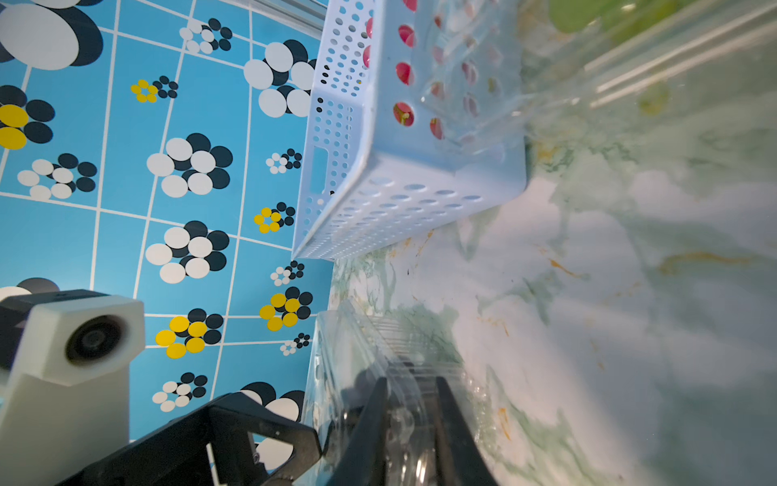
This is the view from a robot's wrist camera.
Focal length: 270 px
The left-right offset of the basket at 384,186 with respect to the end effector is 0.008 metres left.
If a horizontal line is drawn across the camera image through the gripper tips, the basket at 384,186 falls above it.
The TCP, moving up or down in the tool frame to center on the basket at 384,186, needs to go 0.056 metres up.
